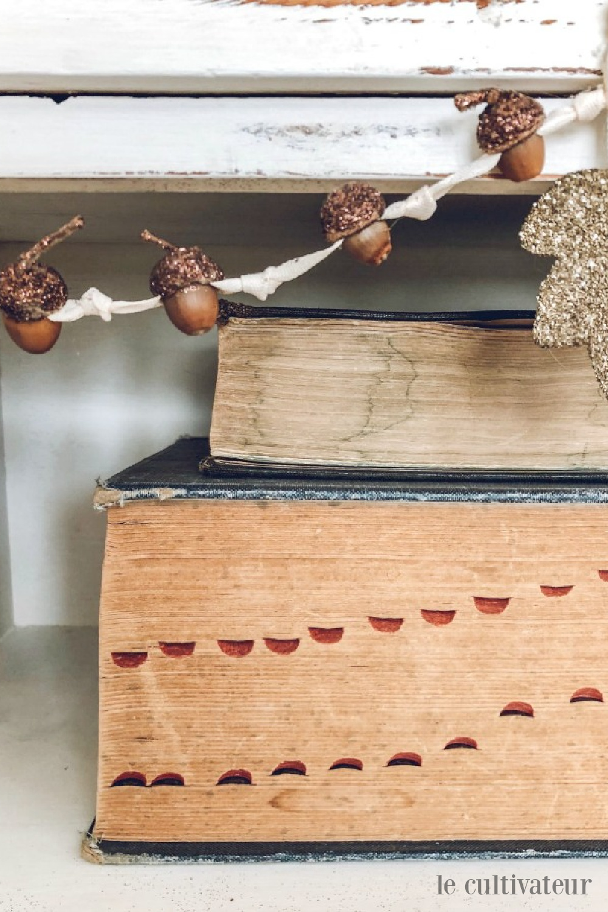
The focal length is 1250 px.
the white fabric strip near (275,275) camera range = 353mm
the acorn stem near (51,240) width = 4mm
the copper glitter acorn cap near (502,118) breadth = 17mm
the brown acorn near (186,286) size along longest axis = 33mm
grip width for the brown acorn near (186,286) = 18mm
the acorn stem near (51,240) maximum length = 21mm
